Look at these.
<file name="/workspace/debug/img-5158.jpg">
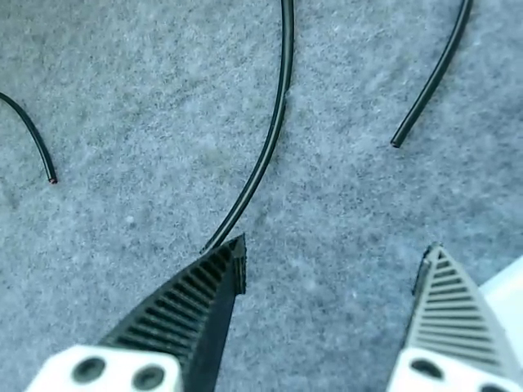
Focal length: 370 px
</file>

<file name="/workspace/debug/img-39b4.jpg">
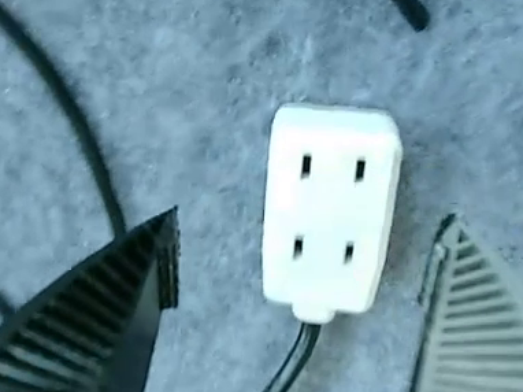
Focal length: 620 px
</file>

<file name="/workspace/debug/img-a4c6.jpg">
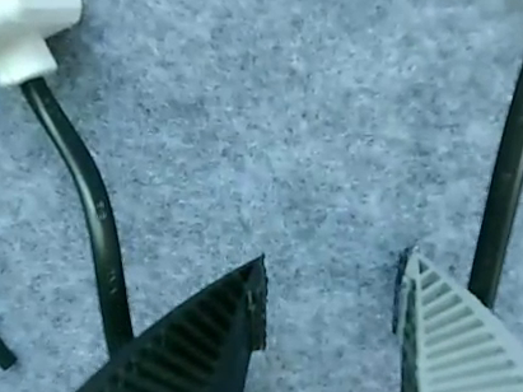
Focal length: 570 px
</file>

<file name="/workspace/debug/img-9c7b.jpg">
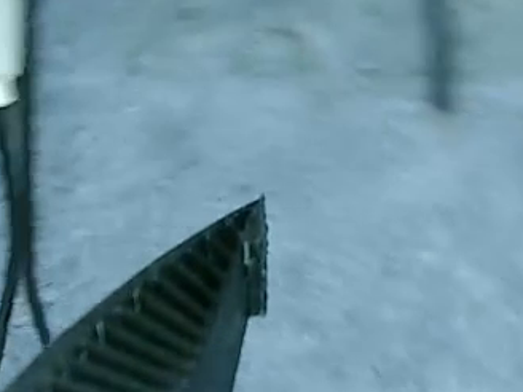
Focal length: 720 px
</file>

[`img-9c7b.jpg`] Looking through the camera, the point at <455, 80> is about 19.0 centimetres away.
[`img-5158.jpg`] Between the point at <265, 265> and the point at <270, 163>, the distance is 4.2 centimetres.
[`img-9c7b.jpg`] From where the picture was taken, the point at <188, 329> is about 10.4 centimetres away.
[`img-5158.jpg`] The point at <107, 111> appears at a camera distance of 18.8 centimetres.
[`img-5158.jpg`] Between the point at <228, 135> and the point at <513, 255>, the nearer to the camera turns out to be the point at <513, 255>.
